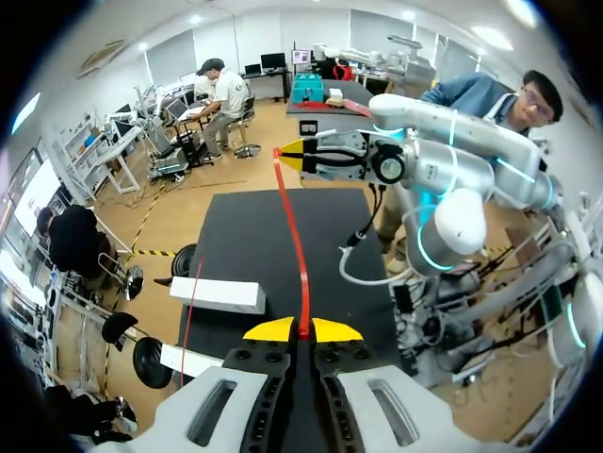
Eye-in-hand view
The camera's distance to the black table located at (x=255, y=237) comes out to 0.72m.
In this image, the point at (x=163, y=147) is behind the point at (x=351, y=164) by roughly 1.73m.
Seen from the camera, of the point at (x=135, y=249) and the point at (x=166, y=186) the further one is the point at (x=166, y=186).
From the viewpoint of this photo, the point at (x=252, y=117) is 2.03m away.
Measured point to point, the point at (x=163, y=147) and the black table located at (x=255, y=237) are 2.47m apart.
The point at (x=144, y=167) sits 2.52m from the camera.
